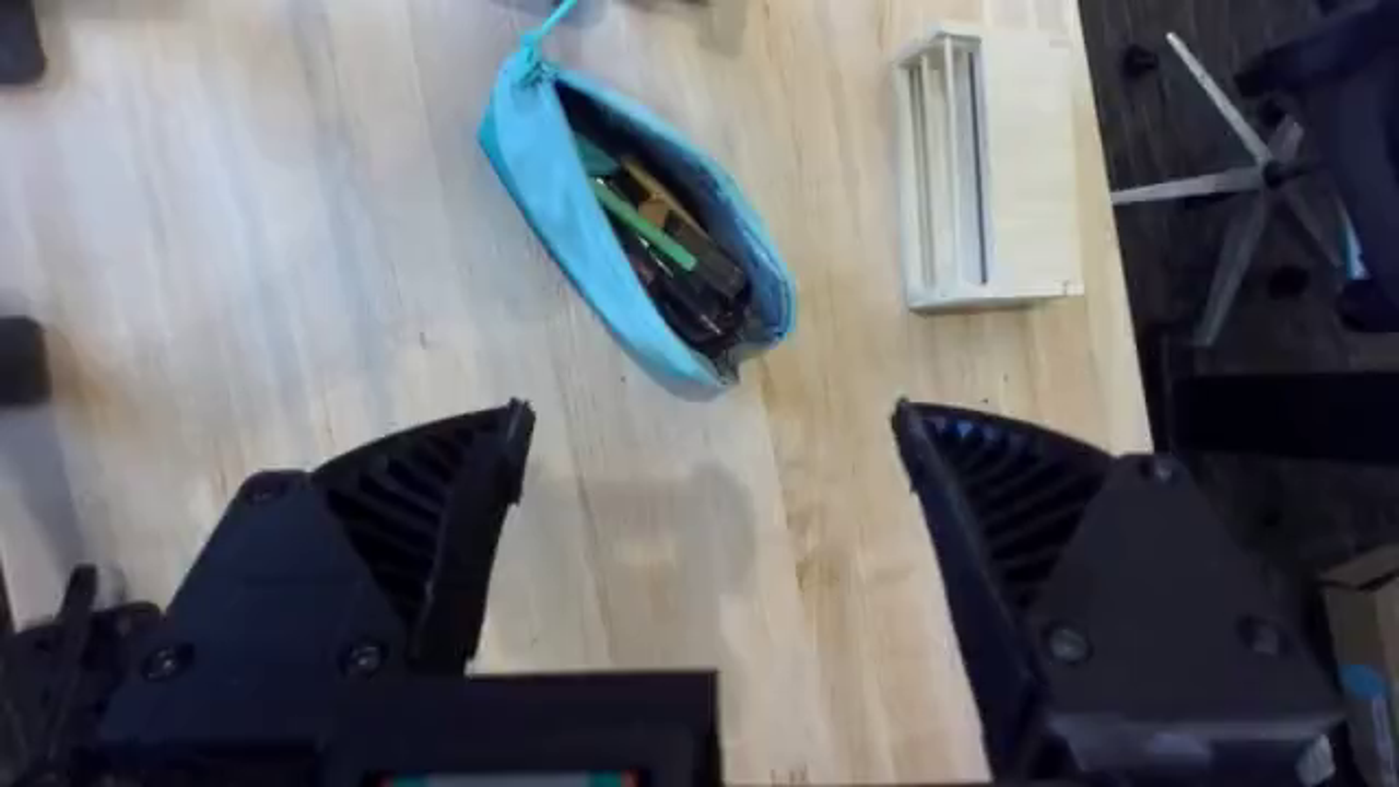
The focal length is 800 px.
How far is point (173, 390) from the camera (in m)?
0.47
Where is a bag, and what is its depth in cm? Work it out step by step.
Location: (527, 130)
Opposite edges: (512, 56), (751, 355)
Size in the image = sqrt((751 - 512)^2 + (355 - 56)^2) = 383 px
True size ≈ 22.6 cm
Depth = focal length * true size / size in the image = 800 * 22.6 / 383 = 47.2 cm
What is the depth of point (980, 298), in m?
0.53
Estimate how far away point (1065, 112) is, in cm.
55.0
